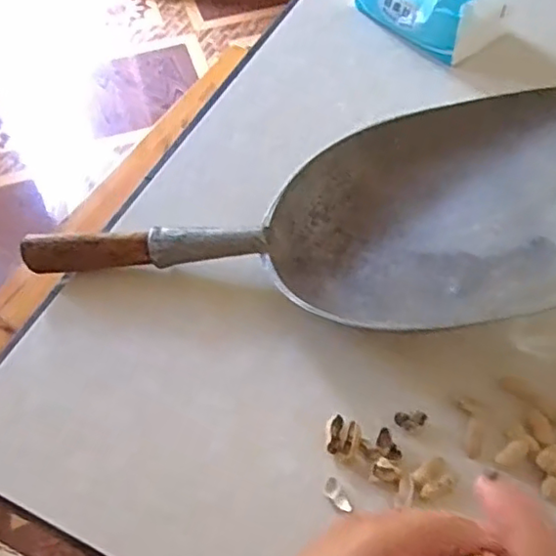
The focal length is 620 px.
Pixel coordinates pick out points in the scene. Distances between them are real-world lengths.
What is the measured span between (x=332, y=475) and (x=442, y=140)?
0.27m

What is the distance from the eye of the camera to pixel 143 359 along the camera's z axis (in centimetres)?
44.4

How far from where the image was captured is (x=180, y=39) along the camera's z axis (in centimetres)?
167.2

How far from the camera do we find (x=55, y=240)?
46.7 centimetres

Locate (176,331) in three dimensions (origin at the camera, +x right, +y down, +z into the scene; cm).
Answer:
(-7.3, 3.8, 45.2)

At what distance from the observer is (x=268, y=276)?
1.467 feet

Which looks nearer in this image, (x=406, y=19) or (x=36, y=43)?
(x=406, y=19)

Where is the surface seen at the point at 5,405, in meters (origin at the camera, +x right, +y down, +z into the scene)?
(-0.184, 0.086, 0.429)

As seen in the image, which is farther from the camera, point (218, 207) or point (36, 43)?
point (36, 43)

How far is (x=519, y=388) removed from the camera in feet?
1.37

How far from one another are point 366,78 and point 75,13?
191.8 cm

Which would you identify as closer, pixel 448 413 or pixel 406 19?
pixel 448 413

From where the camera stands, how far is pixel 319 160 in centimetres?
49.7

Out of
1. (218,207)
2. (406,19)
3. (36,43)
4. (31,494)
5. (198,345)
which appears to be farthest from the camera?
(36,43)

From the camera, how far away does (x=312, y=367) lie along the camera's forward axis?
42.8 cm

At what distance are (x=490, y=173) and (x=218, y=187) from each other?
222mm

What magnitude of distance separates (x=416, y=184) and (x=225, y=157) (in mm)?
171

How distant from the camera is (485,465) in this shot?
39.5 cm

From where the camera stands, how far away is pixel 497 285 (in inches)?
16.76

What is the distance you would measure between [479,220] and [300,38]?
30.0 cm

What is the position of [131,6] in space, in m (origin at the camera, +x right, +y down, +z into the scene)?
(-0.414, -0.769, 1.749)

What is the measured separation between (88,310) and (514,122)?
1.135ft

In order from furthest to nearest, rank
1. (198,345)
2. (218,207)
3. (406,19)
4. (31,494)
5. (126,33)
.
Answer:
1. (126,33)
2. (406,19)
3. (218,207)
4. (198,345)
5. (31,494)
